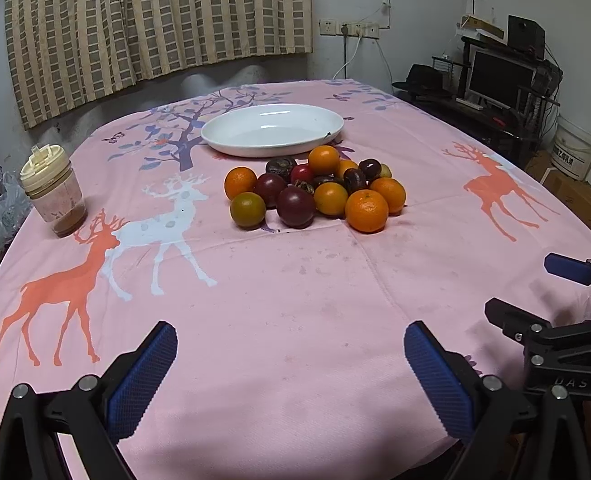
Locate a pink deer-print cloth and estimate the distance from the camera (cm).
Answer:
(294, 288), 23.7 cm

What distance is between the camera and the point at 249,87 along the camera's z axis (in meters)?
0.79

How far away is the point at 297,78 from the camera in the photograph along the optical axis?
1238 mm

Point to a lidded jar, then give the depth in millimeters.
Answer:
[53, 194], 266 millimeters

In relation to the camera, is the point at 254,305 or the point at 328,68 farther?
the point at 328,68

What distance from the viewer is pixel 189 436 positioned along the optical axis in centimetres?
13.7

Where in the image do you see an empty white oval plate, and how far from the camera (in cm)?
(271, 130), 51.5 cm

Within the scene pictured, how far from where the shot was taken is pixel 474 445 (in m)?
0.04

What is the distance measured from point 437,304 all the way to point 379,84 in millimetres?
1521

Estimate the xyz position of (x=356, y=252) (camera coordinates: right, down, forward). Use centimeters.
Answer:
(5.8, 1.1, 26.2)

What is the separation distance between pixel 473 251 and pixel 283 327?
0.698ft

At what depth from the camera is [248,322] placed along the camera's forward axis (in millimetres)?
212

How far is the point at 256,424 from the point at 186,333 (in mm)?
96

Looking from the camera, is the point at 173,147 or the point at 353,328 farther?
the point at 173,147

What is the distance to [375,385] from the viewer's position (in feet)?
0.53

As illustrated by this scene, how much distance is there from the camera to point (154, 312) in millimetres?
219

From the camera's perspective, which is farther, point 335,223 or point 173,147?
point 173,147

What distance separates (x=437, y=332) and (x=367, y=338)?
0.06 meters

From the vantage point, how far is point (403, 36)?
118.9 centimetres

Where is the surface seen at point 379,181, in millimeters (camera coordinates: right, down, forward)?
(94, -65, 300)

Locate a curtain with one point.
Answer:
[157, 16]
